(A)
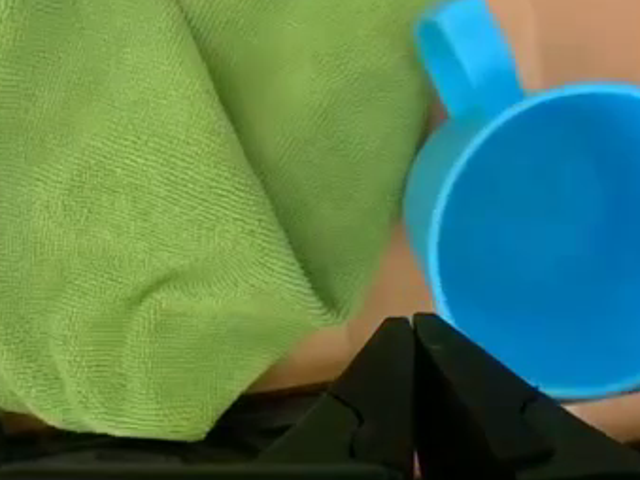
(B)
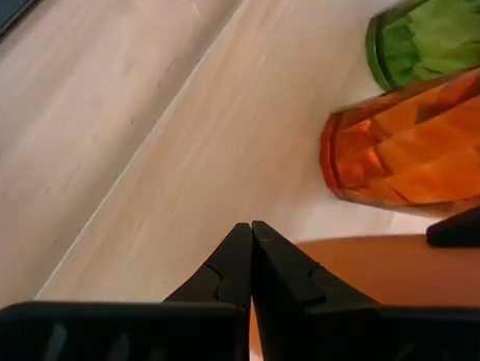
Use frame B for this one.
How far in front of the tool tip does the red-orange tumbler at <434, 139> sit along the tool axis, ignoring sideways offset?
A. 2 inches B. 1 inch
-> A
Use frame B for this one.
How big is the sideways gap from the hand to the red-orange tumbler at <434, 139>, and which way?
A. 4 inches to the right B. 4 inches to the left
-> A
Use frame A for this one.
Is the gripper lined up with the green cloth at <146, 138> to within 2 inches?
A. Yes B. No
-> B
